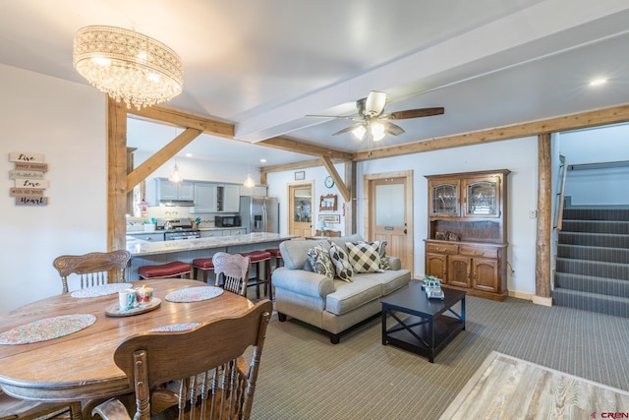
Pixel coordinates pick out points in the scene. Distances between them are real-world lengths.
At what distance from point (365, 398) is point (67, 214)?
3.19 meters

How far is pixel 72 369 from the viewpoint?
1.06 meters

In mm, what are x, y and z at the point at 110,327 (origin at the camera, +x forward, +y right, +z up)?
(1432, -1037, -595)

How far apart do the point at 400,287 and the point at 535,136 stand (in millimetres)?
2975

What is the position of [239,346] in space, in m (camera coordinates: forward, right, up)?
(0.98, -0.26, -0.47)

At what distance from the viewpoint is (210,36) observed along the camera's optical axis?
206cm

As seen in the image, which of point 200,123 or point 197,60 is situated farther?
point 200,123

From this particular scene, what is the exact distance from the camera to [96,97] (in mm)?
2936

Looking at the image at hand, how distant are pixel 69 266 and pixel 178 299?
43.9 inches

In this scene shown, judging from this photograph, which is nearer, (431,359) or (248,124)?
(431,359)

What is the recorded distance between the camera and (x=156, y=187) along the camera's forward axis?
602 cm

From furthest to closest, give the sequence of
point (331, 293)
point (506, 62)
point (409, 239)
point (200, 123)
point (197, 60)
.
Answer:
point (409, 239)
point (200, 123)
point (331, 293)
point (197, 60)
point (506, 62)

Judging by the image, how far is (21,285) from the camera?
2568 millimetres

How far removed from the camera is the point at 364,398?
2061mm

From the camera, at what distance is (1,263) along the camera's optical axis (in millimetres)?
2486

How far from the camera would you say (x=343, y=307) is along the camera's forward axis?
112 inches

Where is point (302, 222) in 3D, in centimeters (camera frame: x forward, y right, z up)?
(746, -33, -34)

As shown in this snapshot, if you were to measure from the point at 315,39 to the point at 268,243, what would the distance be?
3326 millimetres

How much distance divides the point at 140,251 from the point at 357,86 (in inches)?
114

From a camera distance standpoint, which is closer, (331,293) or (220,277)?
(220,277)

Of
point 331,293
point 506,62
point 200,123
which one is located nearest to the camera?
point 506,62

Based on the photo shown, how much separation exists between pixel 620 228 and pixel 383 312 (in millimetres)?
4735

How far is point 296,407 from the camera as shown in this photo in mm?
1965
